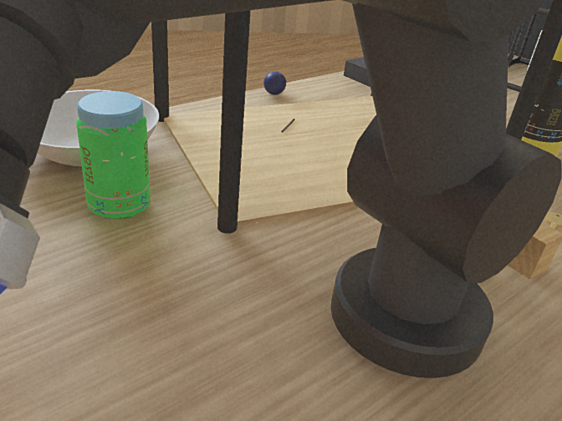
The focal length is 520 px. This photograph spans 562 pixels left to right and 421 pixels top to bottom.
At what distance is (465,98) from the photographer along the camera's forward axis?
28.6 centimetres

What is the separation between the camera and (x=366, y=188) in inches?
15.60

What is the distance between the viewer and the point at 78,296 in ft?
1.50

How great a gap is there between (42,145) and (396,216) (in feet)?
1.36

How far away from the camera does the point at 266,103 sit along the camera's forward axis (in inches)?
34.36

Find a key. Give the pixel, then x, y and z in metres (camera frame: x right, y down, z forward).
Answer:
(556, 220), at (0.330, 0.012, 0.641)

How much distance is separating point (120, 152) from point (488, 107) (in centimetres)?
34.9

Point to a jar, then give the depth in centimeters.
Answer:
[114, 154], 51.1 centimeters

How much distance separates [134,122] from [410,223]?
0.29 m

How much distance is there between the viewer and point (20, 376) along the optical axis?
38.3cm

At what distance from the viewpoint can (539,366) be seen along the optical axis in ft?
1.47

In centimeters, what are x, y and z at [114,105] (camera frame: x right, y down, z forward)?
(-16.5, -10.4, 51.0)

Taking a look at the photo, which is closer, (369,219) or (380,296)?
(380,296)

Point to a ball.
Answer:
(274,83)

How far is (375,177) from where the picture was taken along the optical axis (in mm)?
386

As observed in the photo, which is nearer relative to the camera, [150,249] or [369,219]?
[150,249]

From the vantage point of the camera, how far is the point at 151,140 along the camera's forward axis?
723 millimetres

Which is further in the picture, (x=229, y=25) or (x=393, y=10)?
(x=229, y=25)

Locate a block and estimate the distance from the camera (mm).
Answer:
(538, 252), 529 mm

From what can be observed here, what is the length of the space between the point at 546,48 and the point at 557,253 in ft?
0.77

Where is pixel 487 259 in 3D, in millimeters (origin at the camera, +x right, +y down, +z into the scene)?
(144, 34, 370)
